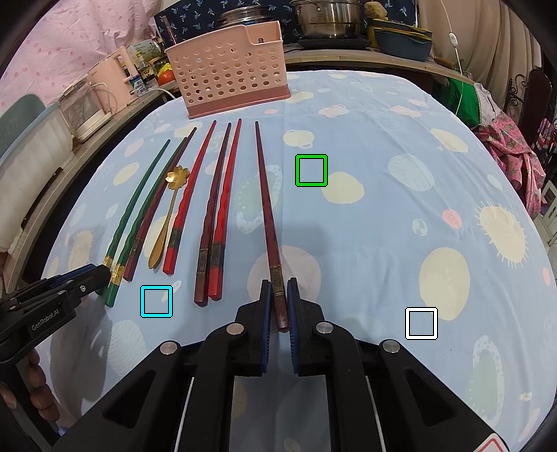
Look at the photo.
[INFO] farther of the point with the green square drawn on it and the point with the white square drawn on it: The point with the green square drawn on it.
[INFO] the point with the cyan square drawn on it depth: 0.132 m.
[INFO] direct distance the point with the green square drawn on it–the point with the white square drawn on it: 0.146 m.
